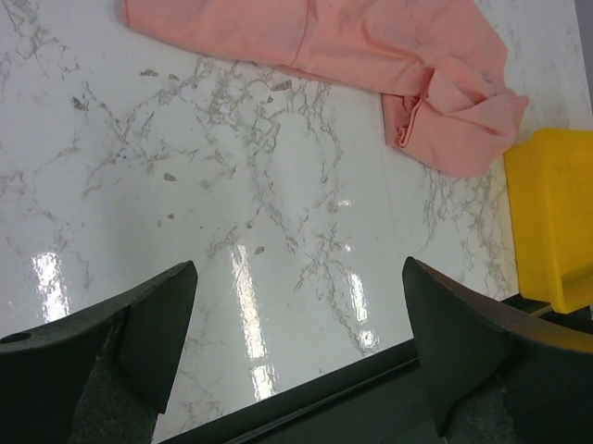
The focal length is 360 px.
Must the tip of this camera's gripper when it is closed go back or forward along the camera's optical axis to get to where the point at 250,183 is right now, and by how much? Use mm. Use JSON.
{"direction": "forward", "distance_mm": 197}

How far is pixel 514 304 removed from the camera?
52.3cm

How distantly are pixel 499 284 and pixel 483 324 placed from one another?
19.25 inches

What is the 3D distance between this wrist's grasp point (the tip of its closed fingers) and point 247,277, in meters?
0.20

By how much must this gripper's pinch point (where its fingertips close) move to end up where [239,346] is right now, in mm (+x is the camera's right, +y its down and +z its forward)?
(-55, 94, 182)

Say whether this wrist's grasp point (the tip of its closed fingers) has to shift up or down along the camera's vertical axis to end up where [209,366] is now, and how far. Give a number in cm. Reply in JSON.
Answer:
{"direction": "down", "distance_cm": 10.8}

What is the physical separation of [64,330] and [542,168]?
21.51 inches

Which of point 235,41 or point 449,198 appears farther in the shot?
point 449,198

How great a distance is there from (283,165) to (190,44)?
0.14 m

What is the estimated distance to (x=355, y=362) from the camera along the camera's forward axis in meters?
0.39

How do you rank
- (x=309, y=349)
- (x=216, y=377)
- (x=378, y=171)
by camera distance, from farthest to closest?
(x=378, y=171), (x=309, y=349), (x=216, y=377)

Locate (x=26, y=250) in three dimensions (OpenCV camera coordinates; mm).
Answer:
(-201, 20, 263)

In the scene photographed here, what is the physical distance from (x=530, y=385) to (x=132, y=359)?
3.54 inches

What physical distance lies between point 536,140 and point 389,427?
1.329ft

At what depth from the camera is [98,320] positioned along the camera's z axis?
8.4 cm

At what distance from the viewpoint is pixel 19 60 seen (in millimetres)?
268

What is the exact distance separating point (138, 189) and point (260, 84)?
0.15 m

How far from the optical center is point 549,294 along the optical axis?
0.48m

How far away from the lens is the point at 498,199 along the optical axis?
1.694 feet

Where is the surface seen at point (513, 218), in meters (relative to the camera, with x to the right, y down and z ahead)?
(0.308, -0.007, 0.523)

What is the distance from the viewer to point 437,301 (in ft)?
0.36

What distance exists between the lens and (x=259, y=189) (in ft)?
1.15

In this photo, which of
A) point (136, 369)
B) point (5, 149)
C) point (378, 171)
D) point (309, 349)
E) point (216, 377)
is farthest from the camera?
point (378, 171)

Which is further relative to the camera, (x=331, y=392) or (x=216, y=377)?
(x=331, y=392)

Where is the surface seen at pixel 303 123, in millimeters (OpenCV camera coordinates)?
(2, -104, 376)

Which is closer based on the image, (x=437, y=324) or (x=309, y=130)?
(x=437, y=324)

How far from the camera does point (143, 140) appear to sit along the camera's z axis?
0.30 metres
